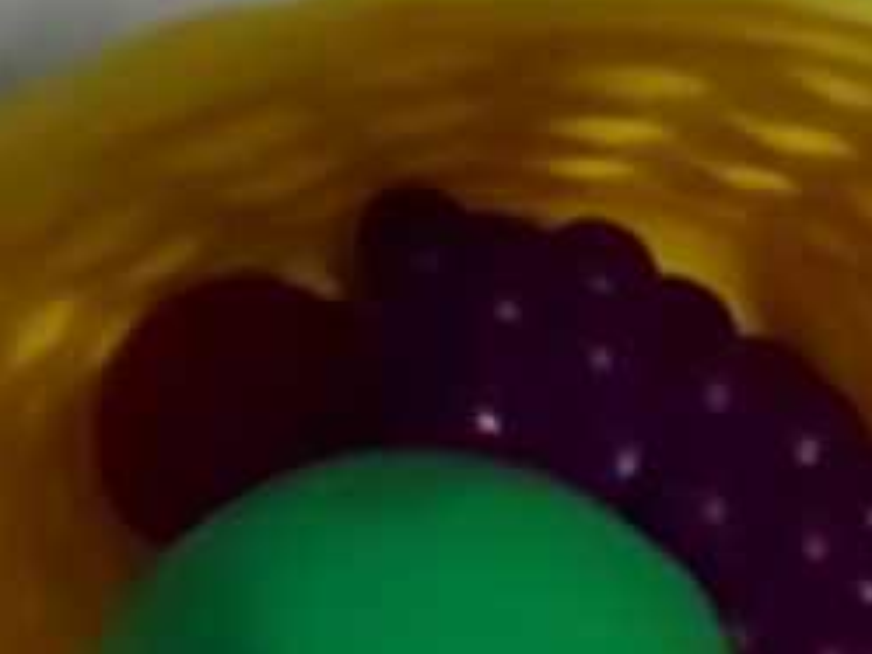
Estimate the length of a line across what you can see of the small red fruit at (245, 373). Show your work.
Real size ≈ 4.9 cm
Edges: (100, 459), (347, 313)
Apparent size = sqrt((347 - 100)^2 + (459 - 313)^2) = 287 px
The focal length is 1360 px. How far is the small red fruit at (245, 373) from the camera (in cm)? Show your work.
Depth = focal length * real size / apparent size = 1360 * 4.9 / 287 = 23.2 cm
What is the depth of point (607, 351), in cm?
21.4
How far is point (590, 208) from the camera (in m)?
0.21
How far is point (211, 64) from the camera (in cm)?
16.6
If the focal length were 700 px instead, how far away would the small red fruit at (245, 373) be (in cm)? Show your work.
Depth = focal length * real size / apparent size = 700 * 4.9 / 287 = 12.0 cm
